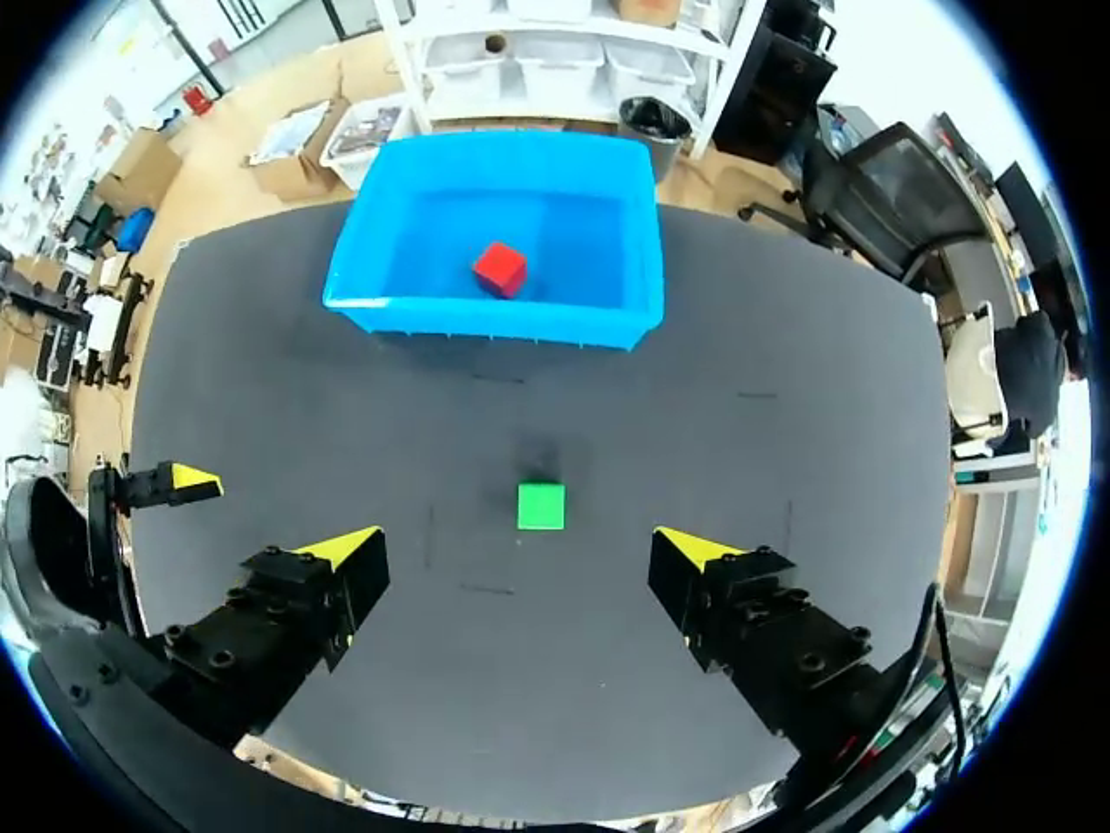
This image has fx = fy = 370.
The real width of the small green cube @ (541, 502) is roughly 0.029 meters.
